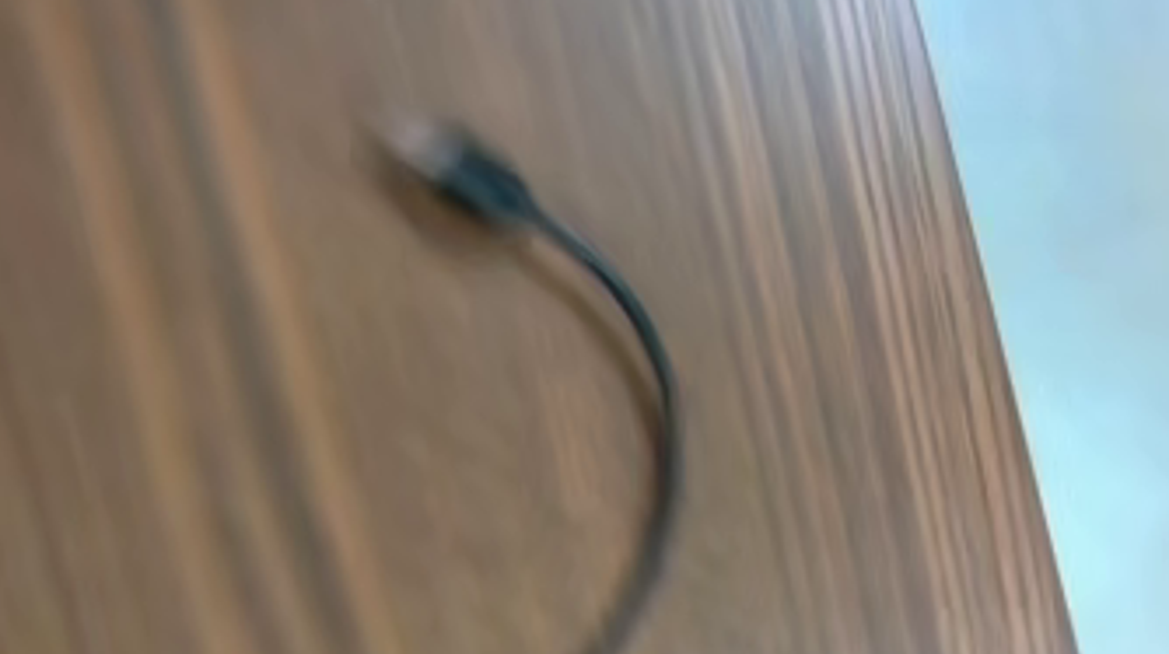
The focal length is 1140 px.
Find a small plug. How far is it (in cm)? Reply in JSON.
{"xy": [435, 152], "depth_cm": 23.2}
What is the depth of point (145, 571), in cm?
23.2
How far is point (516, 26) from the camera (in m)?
0.232
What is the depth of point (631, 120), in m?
0.233
